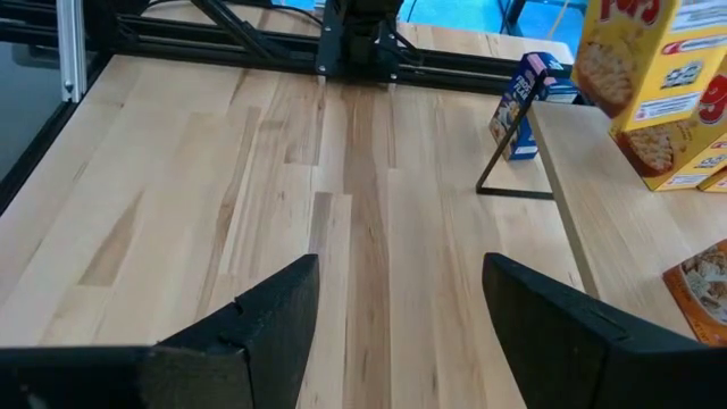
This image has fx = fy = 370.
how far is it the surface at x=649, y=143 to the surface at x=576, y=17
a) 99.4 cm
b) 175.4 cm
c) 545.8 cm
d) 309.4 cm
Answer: d
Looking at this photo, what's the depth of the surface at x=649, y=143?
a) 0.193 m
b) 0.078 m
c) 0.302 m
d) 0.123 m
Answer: c
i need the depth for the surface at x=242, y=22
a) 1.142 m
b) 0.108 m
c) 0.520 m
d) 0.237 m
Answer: c
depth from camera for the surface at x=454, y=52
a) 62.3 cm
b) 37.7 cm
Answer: a
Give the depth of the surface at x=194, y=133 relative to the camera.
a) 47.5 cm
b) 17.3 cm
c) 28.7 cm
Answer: a
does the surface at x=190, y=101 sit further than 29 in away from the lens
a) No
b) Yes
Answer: a
